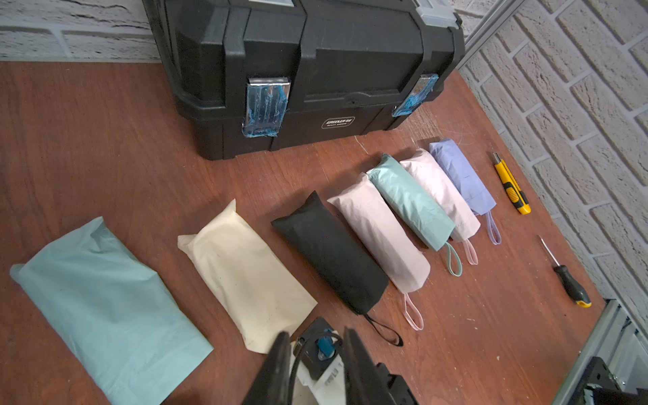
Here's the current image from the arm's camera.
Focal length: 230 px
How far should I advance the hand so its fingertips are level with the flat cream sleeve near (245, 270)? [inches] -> 5.9 inches
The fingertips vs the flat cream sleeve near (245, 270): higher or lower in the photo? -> lower
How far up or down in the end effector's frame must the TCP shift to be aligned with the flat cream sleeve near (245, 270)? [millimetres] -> down 96 millimetres
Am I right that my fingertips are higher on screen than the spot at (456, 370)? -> yes
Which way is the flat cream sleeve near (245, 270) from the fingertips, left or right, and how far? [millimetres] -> left 88 millimetres
